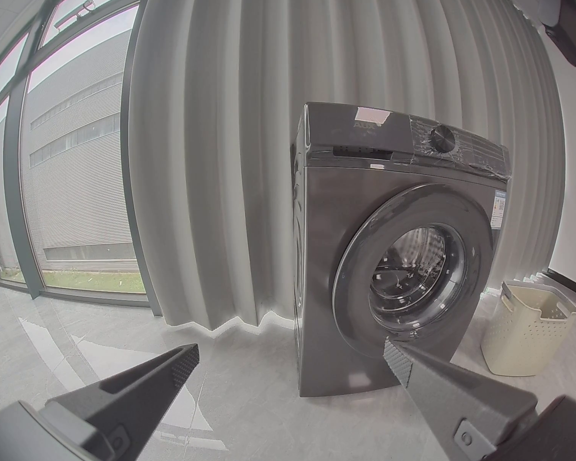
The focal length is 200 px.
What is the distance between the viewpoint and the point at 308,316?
1.433 feet

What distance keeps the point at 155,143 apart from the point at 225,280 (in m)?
0.660

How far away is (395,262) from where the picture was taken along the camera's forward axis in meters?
0.490

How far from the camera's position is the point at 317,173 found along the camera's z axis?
0.358 m

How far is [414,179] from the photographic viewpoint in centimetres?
36.1

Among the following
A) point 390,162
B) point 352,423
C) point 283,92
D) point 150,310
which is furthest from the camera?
point 150,310

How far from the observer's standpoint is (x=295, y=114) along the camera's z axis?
0.687 meters

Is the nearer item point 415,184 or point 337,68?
point 415,184

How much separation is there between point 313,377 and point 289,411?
0.164 m

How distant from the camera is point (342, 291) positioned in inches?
15.03

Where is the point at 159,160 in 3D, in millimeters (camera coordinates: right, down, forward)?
(-512, -288, 693)

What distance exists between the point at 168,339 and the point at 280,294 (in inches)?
23.62

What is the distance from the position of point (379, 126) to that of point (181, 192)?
69.4 cm

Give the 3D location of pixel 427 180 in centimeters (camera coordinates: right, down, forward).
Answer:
(29.2, -11.1, 36.1)

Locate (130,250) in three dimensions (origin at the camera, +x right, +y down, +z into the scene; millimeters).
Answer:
(-964, 106, 1010)

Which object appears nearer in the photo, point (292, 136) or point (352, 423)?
point (352, 423)

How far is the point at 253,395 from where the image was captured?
54.8cm

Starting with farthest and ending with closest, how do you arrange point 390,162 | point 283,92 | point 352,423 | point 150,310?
point 150,310
point 283,92
point 352,423
point 390,162

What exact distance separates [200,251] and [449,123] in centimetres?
128.7

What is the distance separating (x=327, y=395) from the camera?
52.9cm

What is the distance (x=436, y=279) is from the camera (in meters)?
0.510

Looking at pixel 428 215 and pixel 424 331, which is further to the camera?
pixel 424 331

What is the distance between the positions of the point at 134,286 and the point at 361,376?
1.386m
